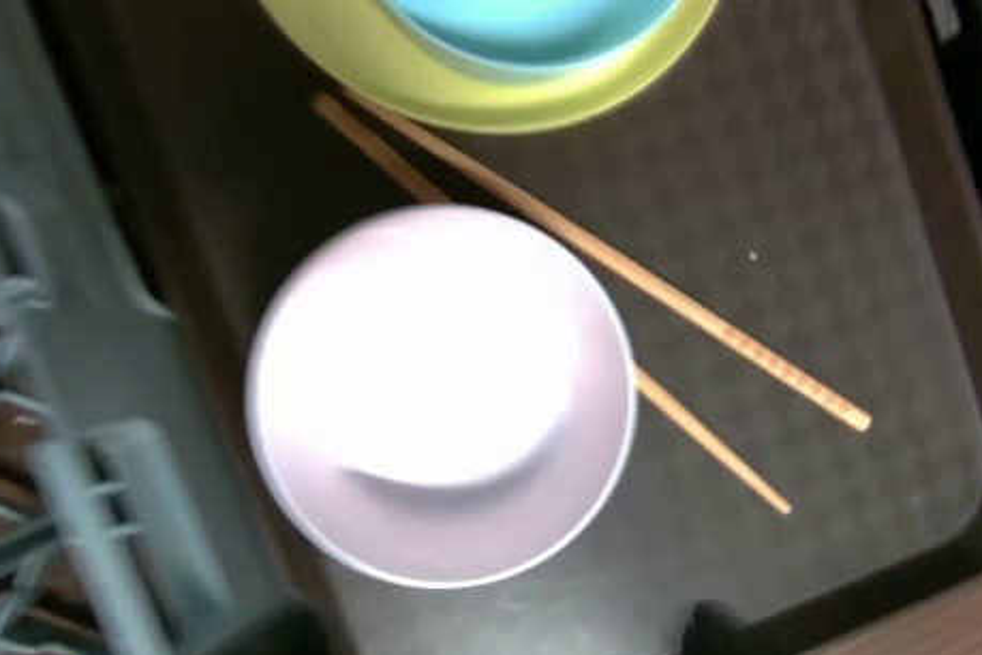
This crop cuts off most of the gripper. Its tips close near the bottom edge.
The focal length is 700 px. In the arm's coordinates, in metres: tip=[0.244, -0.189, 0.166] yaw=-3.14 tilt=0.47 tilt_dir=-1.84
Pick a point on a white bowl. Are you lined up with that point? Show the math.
White bowl: pixel (441, 403)
Going straight down, the gripper lands at: (438, 470)
Offset right in the image ≈ 0.001 m
Offset up in the image ≈ 0.025 m
Image right, in the arm's axes = (cos(yaw), sin(yaw)) = (cos(-3.14), sin(-3.14)) = (-1.000, -0.002)
Image up, in the arm's axes = (-sin(yaw), cos(yaw)) = (0.002, -1.000)
Move = offset right × image right + offset up × image up = 0.001 × (-1.000, -0.002) + 0.025 × (0.002, -1.000) = (-0.001, -0.025) m
Goal = tip + move = (0.244, -0.189) + (-0.001, -0.025) = (0.243, -0.214) m
Distance to move = √((-0.001)² + (-0.025)²) = 0.025 m
Lined up (within 0.02 m)? 0.025 ≥ 0.02, so no
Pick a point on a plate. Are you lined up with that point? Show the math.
Plate: pixel (347, 33)
Going straight down, the gripper lands at: (438, 470)
Offset right in the image ≈ -0.035 m
Offset up in the image ≈ 0.158 m
Image right, in the arm's axes = (cos(yaw), sin(yaw)) = (cos(-3.14), sin(-3.14)) = (-1.000, -0.002)
Image up, in the arm's axes = (-sin(yaw), cos(yaw)) = (0.002, -1.000)
Move = offset right × image right + offset up × image up = -0.035 × (-1.000, -0.002) + 0.158 × (0.002, -1.000) = (0.035, -0.158) m
Goal = tip + move = (0.244, -0.189) + (0.035, -0.158) = (0.279, -0.347) m
Distance to move = √(0.035² + (-0.158)²) = 0.162 m
Lined up (within 0.02 m)? 0.162 ≥ 0.02, so no
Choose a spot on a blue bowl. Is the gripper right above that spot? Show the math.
Blue bowl: pixel (508, 39)
Going straight down, the gripper lands at: (438, 470)
Offset right in the image ≈ 0.023 m
Offset up in the image ≈ 0.161 m
Image right, in the arm's axes = (cos(yaw), sin(yaw)) = (cos(-3.14), sin(-3.14)) = (-1.000, -0.002)
Image up, in the arm's axes = (-sin(yaw), cos(yaw)) = (0.002, -1.000)
Move = offset right × image right + offset up × image up = 0.023 × (-1.000, -0.002) + 0.161 × (0.002, -1.000) = (-0.023, -0.161) m
Goal = tip + move = (0.244, -0.189) + (-0.023, -0.161) = (0.221, -0.350) m
Distance to move = √((-0.023)² + (-0.161)²) = 0.163 m
Lined up (within 0.02 m)? 0.163 ≥ 0.02, so no
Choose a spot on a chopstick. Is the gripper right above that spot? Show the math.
Chopstick: pixel (503, 189)
Going straight down, the gripper lands at: (438, 470)
Offset right in the image ≈ 0.023 m
Offset up in the image ≈ 0.106 m
Image right, in the arm's axes = (cos(yaw), sin(yaw)) = (cos(-3.14), sin(-3.14)) = (-1.000, -0.002)
Image up, in the arm's axes = (-sin(yaw), cos(yaw)) = (0.002, -1.000)
Move = offset right × image right + offset up × image up = 0.023 × (-1.000, -0.002) + 0.106 × (0.002, -1.000) = (-0.023, -0.106) m
Goal = tip + move = (0.244, -0.189) + (-0.023, -0.106) = (0.221, -0.295) m
Distance to move = √((-0.023)² + (-0.106)²) = 0.108 m
Lined up (within 0.02 m)? 0.108 ≥ 0.02, so no
